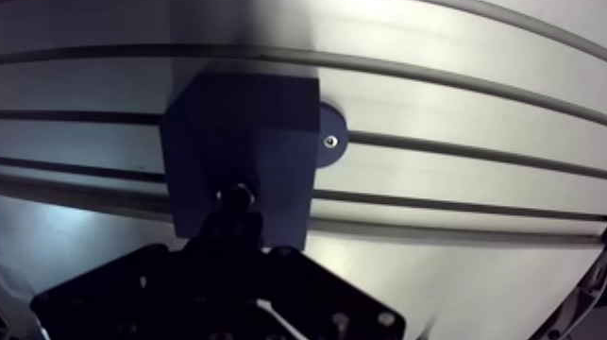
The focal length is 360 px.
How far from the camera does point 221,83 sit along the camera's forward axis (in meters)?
0.197

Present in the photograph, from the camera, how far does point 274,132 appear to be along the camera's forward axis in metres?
0.159

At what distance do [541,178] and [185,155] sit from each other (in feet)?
0.863

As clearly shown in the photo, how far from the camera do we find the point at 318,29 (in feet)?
0.646

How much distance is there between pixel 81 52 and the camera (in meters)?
0.206

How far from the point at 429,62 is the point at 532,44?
0.076 metres

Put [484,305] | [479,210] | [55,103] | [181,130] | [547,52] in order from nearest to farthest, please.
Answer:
[181,130]
[547,52]
[55,103]
[479,210]
[484,305]

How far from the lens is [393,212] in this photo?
271 mm

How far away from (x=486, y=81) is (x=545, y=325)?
1.152 feet

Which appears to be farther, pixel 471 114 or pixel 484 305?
pixel 484 305

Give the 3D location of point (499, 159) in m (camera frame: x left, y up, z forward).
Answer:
(-0.148, 0.009, 0.244)

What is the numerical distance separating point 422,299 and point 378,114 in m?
0.195

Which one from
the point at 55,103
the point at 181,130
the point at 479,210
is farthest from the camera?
the point at 479,210

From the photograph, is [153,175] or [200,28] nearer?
[200,28]

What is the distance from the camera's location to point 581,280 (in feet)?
1.032

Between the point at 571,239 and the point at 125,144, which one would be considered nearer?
the point at 125,144

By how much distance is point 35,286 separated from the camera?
346 millimetres

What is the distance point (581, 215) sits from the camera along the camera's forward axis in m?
0.277

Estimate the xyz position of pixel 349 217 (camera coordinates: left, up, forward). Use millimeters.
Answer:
(-36, -37, 276)

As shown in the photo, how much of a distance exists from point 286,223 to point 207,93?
8.0 centimetres

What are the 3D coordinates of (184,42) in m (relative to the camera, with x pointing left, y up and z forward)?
(0.072, 0.077, 0.201)

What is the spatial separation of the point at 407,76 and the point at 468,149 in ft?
0.249

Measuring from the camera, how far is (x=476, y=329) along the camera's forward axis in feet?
1.157
